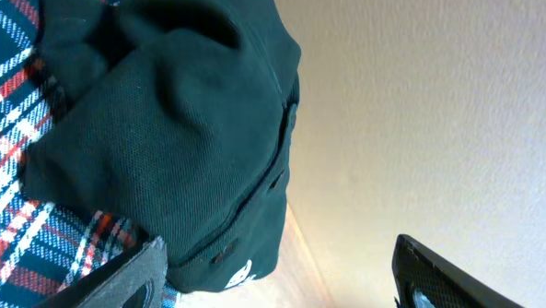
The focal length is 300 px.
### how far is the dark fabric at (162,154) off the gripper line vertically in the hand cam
17 mm up

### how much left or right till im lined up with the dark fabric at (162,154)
46 mm to the left

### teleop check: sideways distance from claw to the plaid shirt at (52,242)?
102 mm to the left

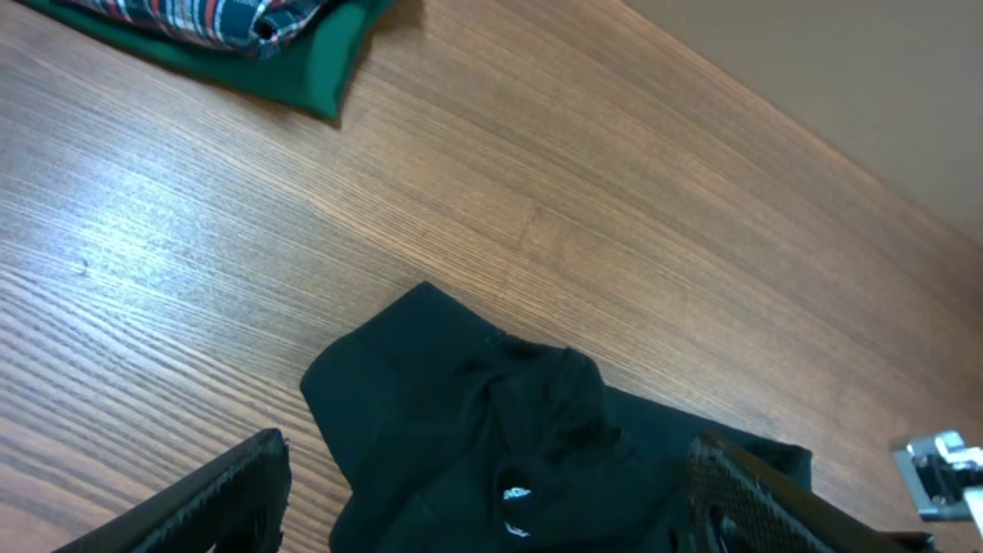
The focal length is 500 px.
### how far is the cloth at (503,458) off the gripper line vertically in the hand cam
183 mm down

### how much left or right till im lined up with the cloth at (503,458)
7 mm to the right

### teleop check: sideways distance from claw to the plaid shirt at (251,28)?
153 mm to the left

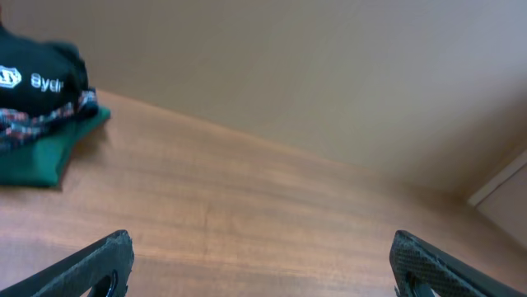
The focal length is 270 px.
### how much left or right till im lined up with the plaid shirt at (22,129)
261 mm to the left

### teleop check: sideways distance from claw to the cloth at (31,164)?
252 mm to the left

